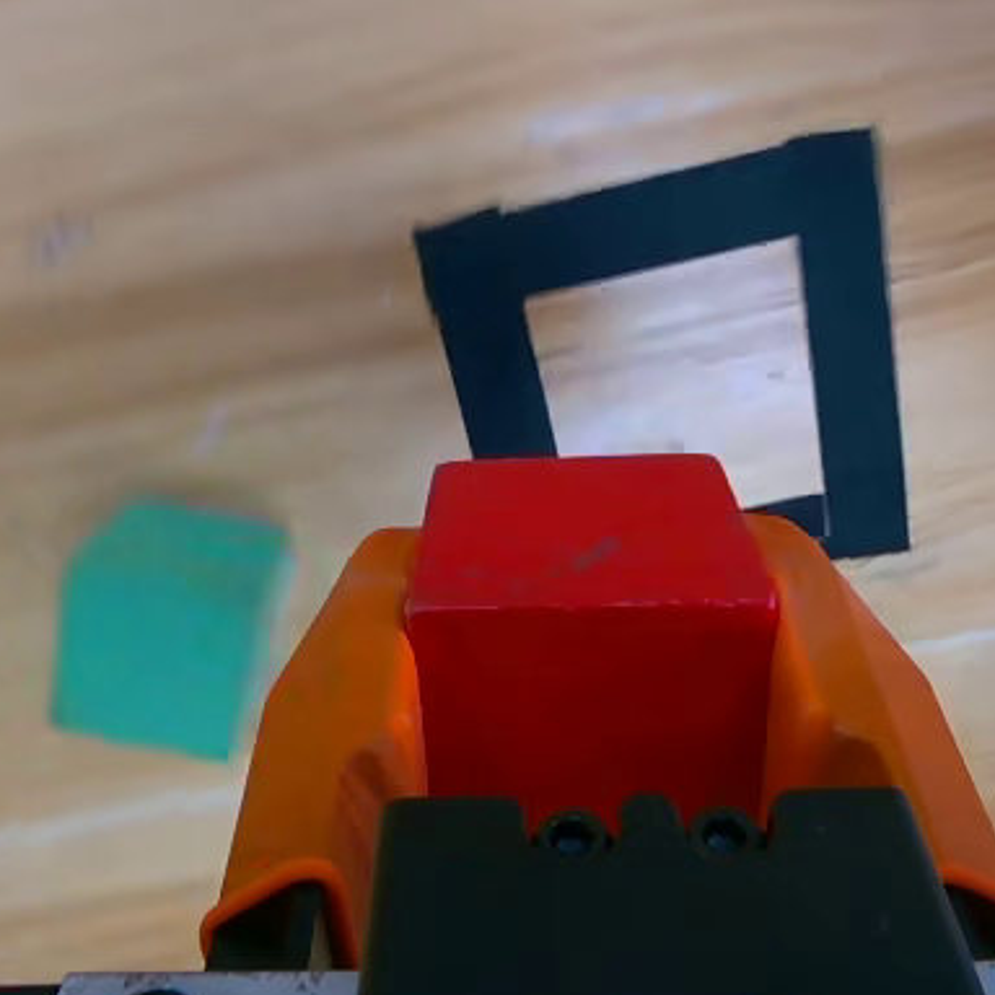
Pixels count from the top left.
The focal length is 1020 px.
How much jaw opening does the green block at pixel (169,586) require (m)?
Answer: 0.042 metres
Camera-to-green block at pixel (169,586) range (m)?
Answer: 0.211 metres
